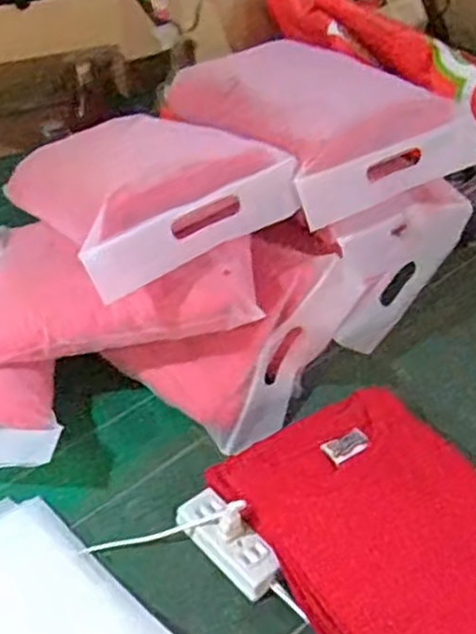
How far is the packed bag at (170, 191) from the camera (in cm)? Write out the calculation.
Opposite edges: (80, 262), (293, 157)
True size ≈ 25.1 cm
Size in the image = √((293 - 80)² + (262 - 157)²) = 237 px
Focal length ≈ 730 px
Distance from the camera = focal length · true size / size in the image = 730 · 25.1 / 237 = 77.3 cm
